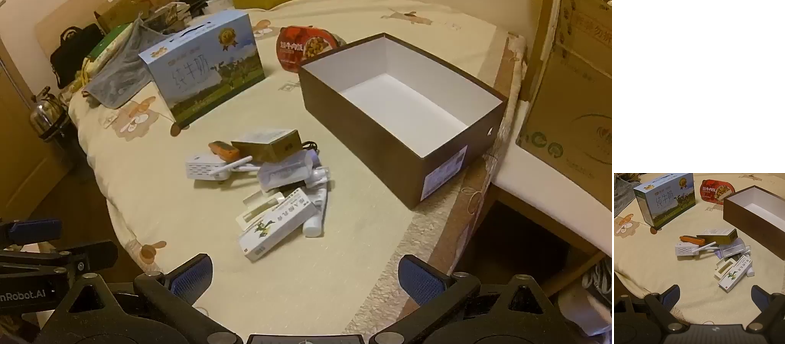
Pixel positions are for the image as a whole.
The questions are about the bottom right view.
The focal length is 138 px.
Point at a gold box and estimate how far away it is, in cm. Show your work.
Pixel: (719, 237)
Edge pixels: (699, 238), (737, 235)
Apparent size = √((737 - 699)² + (238 - 235)²) = 38 px
Actual size ≈ 14.1 cm
Distance = focal length · actual size / apparent size = 138 · 14.1 / 38 = 51.2 cm
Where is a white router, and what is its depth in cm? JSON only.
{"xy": [687, 250], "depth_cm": 47.7}
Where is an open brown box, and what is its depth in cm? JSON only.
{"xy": [756, 222], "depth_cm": 50.3}
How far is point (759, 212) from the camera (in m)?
0.700
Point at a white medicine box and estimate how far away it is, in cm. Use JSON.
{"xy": [734, 276], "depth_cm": 42.2}
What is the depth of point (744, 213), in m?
0.525
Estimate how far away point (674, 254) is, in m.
0.521
